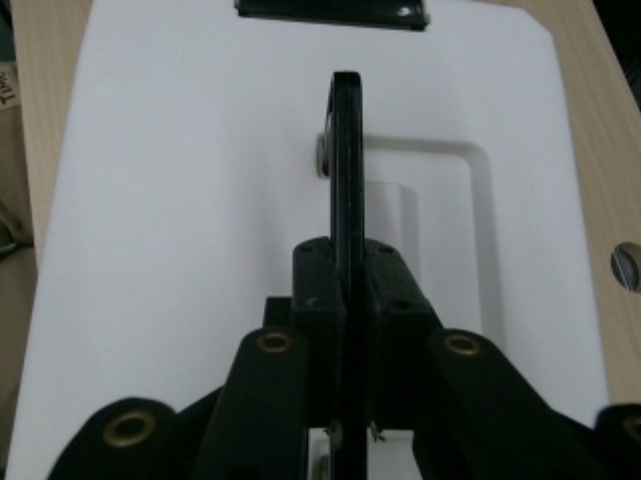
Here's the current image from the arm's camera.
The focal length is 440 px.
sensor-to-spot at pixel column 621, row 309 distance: 41.5 centimeters.
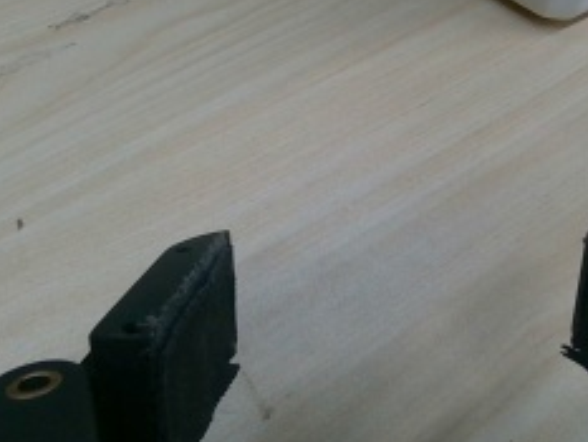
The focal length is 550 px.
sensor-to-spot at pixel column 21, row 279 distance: 15.0 centimeters.
